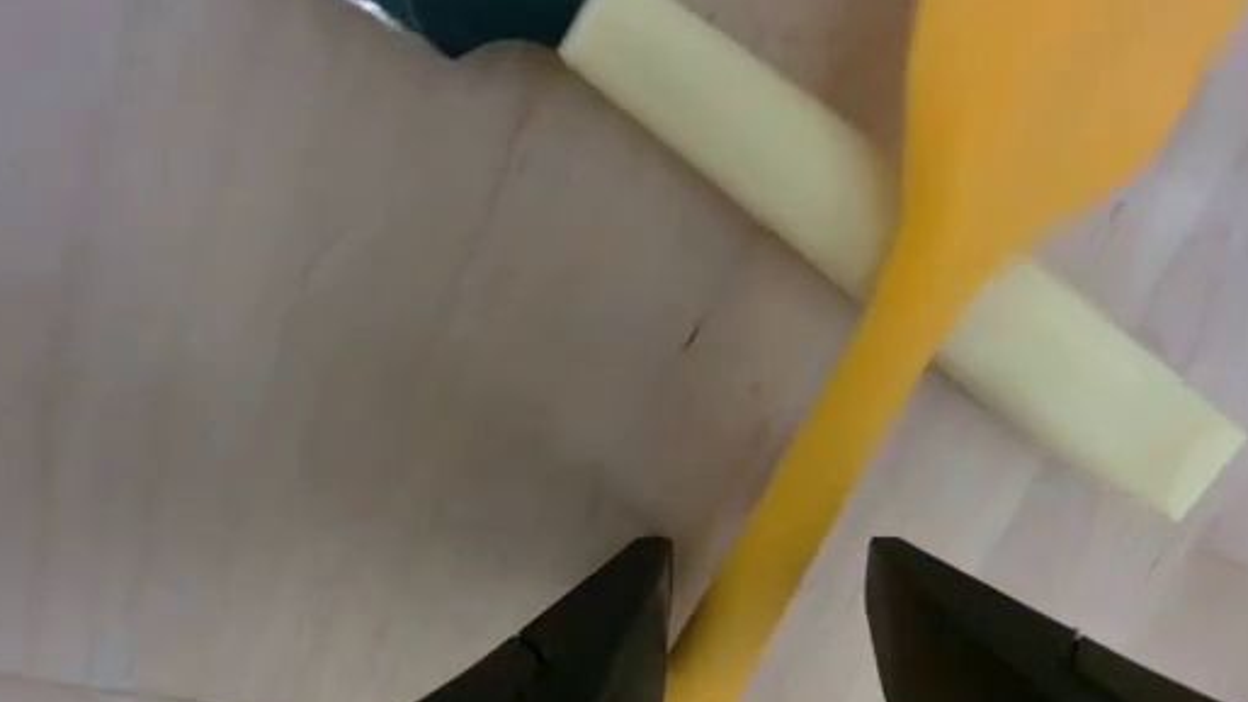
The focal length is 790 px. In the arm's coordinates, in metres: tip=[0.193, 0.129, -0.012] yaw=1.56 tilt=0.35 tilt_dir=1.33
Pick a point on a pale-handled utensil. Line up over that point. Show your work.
Pale-handled utensil: pixel (1023, 346)
Spot straight below the gripper: (760, 571)
Gap right in the picture ≈ 0.032 m
Gap up in the picture ≈ 0.032 m
Picture right, in the arm's axes = (cos(yaw), sin(yaw)) = (cos(1.56), sin(1.56)) = (0.011, 1.000)
Picture up, in the arm's axes = (-sin(yaw), cos(yaw)) = (-1.000, 0.011)
Move = gap right × picture right + gap up × picture up = 0.032 × (0.011, 1.000) + 0.032 × (-1.000, 0.011) = (-0.032, 0.032) m
Target = tip + move = (0.193, 0.129) + (-0.032, 0.032) = (0.161, 0.161) m
Length of the move = √((-0.032)² + 0.032²) = 0.045 m
Lined up already (within 0.02 m)? 0.045 ≥ 0.02, so no
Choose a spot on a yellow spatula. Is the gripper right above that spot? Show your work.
Yellow spatula: pixel (926, 248)
Spot straight below the gripper: (760, 571)
Gap right in the picture ≈ 0.020 m
Gap up in the picture ≈ 0.043 m
Picture right, in the arm's axes = (cos(yaw), sin(yaw)) = (cos(1.56), sin(1.56)) = (0.011, 1.000)
Picture up, in the arm's axes = (-sin(yaw), cos(yaw)) = (-1.000, 0.011)
Move = gap right × picture right + gap up × picture up = 0.020 × (0.011, 1.000) + 0.043 × (-1.000, 0.011) = (-0.043, 0.020) m
Target = tip + move = (0.193, 0.129) + (-0.043, 0.020) = (0.150, 0.149) m
Length of the move = √((-0.043)² + 0.020²) = 0.047 m
Lined up (within 0.02 m)? 0.047 ≥ 0.02, so no
